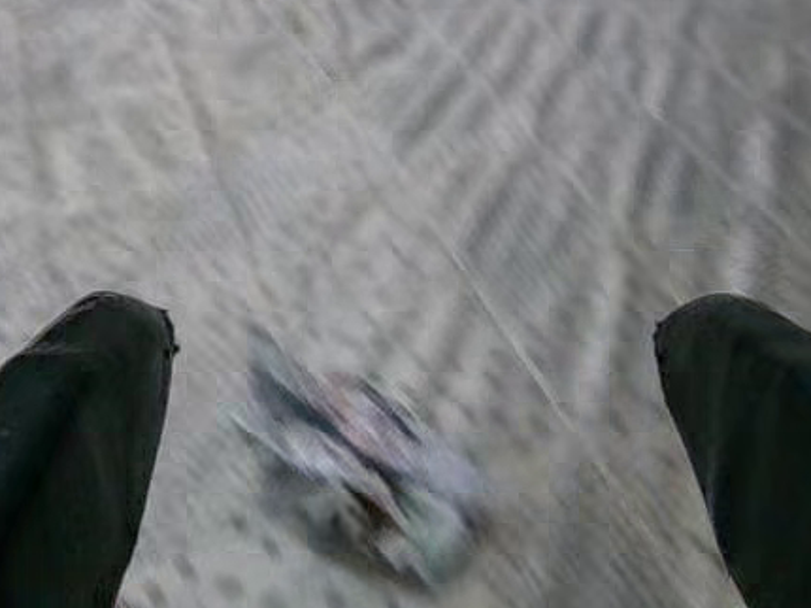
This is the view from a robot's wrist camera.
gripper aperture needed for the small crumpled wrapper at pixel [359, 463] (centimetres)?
~6.2 cm.
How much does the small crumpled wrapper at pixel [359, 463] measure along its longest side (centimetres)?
~10.3 cm.
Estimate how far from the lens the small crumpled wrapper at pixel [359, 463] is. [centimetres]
~27.2 cm.
